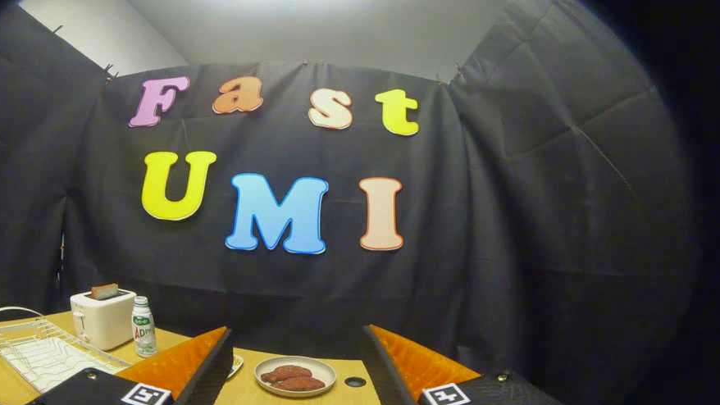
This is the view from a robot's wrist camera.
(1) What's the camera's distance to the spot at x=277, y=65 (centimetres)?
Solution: ~106.1 cm
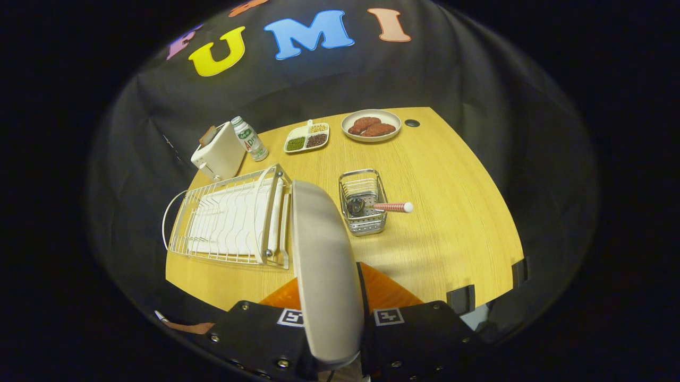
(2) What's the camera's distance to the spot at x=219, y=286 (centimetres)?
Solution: ~30.3 cm
